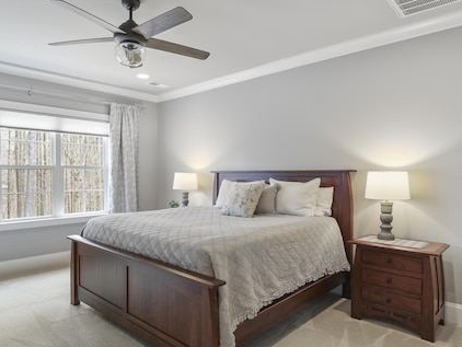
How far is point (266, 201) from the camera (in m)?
3.695
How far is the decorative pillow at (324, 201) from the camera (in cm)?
348.6
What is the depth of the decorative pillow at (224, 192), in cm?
426.2
